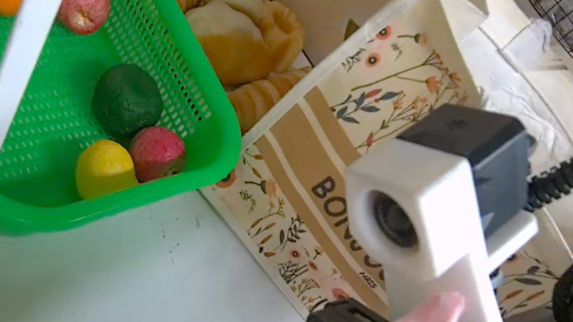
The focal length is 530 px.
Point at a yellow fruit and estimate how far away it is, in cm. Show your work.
Location: (105, 166)
Endpoints: (75, 175), (131, 159)
Span in pixels = √((131 - 75)² + (175 - 159)²) = 58 px
Real span ≈ 5.0 cm
Depth = focal length × real span / span in pixels = 530 × 5.0 / 58 = 45.7 cm
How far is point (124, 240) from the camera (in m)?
0.50
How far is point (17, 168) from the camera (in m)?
0.47
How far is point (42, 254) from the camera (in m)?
0.45
